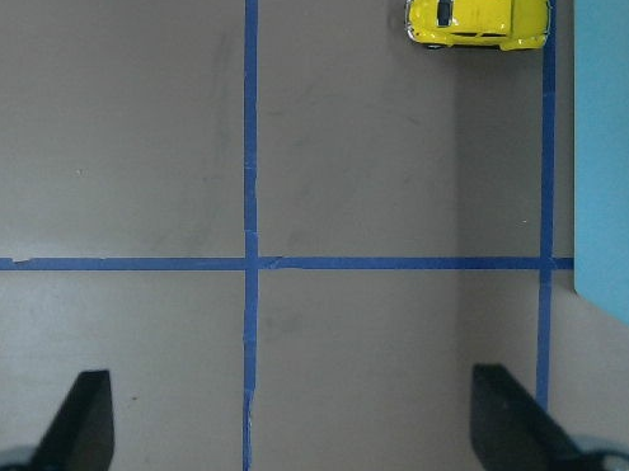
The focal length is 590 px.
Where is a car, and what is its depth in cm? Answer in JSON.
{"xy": [449, 14], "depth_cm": 43.8}
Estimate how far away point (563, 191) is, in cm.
47.6
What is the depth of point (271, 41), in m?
0.468
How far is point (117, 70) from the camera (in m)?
0.468
